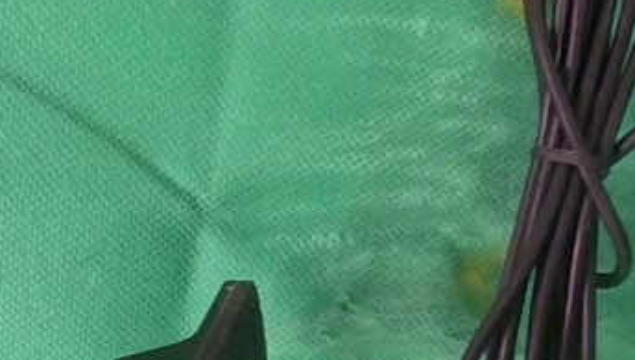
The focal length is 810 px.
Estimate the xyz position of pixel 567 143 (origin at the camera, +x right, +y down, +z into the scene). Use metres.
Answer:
(0.045, -0.007, 0.143)

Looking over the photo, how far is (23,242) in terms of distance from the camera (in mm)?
166

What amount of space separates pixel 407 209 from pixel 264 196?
1.10 inches

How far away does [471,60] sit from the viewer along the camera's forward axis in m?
0.156

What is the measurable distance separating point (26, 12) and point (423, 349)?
0.324 feet

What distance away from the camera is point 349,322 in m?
0.164

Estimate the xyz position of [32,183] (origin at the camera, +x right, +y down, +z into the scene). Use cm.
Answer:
(-5.4, 0.1, 16.5)

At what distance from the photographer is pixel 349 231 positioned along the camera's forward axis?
6.33 inches

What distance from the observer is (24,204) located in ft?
0.543

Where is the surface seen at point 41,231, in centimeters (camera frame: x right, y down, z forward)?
(-5.3, 1.1, 16.6)

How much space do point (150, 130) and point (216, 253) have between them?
2.7 centimetres

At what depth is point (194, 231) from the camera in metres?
0.166

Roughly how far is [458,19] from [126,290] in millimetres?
85

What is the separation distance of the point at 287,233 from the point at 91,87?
0.149 feet

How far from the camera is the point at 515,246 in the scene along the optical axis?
0.148 metres

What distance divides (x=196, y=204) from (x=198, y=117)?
17mm

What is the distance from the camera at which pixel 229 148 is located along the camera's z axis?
164 mm

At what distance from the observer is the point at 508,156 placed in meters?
0.156
